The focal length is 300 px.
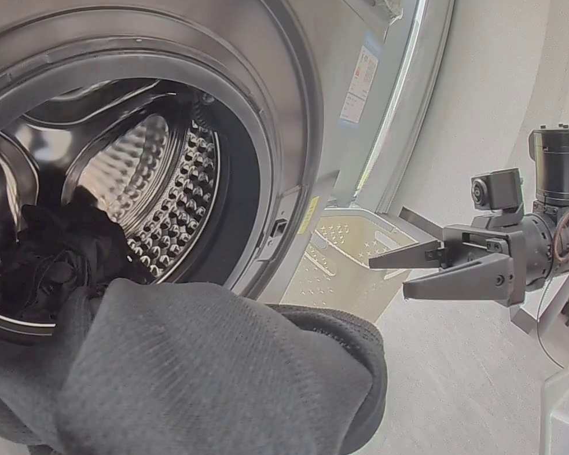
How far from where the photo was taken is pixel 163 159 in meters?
0.527

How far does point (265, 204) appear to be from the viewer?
0.312 metres

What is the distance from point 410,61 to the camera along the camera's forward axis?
1806 mm

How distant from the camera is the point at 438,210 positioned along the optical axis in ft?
7.455

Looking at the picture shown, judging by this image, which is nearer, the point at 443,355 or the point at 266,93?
the point at 266,93

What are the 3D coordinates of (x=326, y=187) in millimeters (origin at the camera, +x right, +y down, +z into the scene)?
(57, -51, 406)

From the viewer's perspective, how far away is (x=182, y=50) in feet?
0.505

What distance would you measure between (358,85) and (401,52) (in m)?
1.807

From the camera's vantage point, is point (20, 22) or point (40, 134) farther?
point (40, 134)

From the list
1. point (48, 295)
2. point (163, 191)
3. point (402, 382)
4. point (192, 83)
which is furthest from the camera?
point (402, 382)

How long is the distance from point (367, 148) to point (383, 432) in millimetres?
1648

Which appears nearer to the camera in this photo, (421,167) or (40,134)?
(40,134)

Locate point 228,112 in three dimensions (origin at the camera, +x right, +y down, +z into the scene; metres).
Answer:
(-0.039, -0.088, 0.216)

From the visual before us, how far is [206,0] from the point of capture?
5.88 inches

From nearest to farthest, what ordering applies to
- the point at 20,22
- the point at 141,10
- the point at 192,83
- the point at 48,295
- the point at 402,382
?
the point at 20,22, the point at 141,10, the point at 192,83, the point at 48,295, the point at 402,382

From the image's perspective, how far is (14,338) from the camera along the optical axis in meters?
0.202

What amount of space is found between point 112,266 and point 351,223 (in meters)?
0.786

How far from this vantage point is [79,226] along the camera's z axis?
32.6 centimetres

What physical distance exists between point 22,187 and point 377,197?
83.54 inches

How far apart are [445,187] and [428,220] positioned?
0.279 m

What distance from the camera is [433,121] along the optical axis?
2081 millimetres

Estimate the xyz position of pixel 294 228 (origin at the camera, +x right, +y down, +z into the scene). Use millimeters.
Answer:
(13, 2, 392)

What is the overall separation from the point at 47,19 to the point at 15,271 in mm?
348
